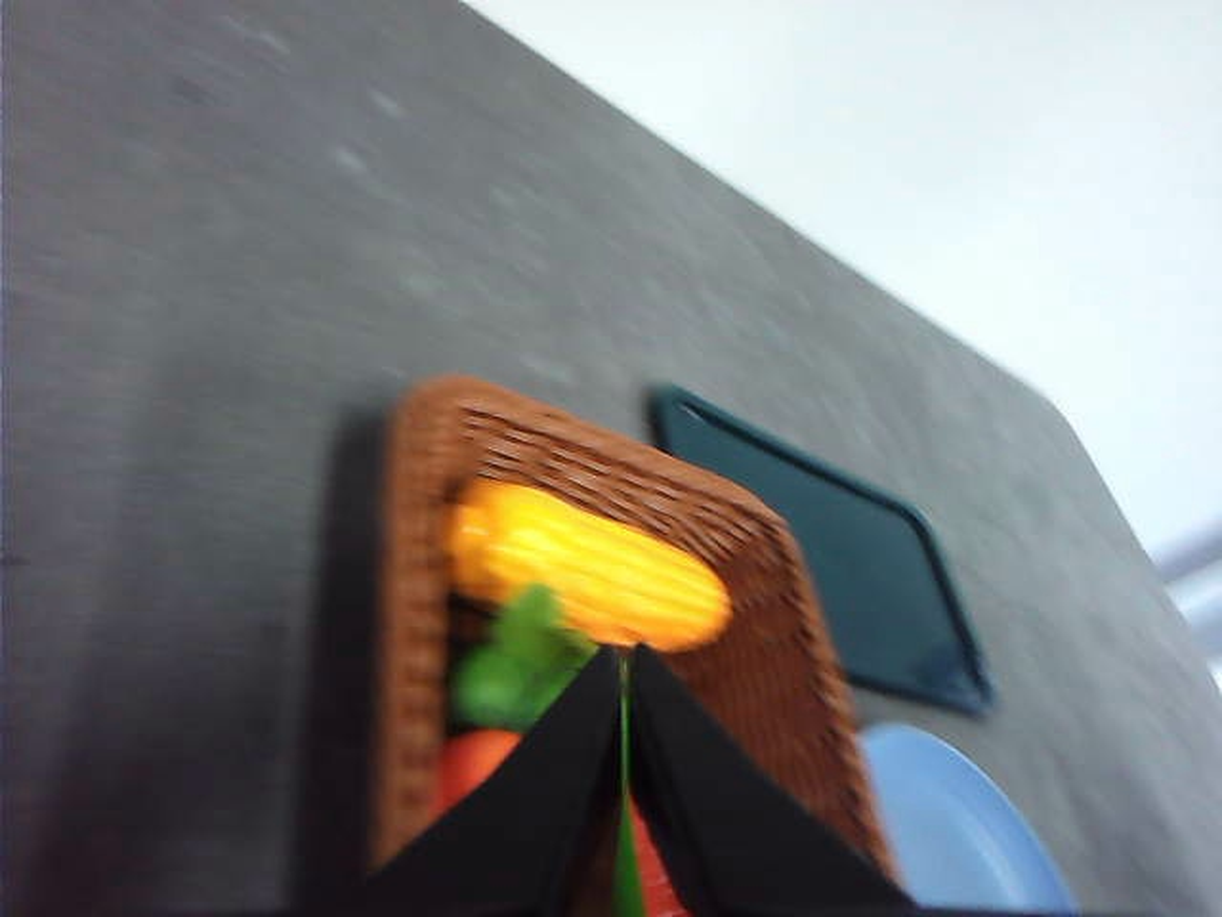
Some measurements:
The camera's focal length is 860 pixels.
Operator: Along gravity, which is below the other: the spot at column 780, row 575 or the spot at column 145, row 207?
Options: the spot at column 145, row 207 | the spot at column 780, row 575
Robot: the spot at column 145, row 207
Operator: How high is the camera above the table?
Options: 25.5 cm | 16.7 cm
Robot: 25.5 cm
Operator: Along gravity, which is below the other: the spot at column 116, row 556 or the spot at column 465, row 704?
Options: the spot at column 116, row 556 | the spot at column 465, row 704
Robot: the spot at column 116, row 556
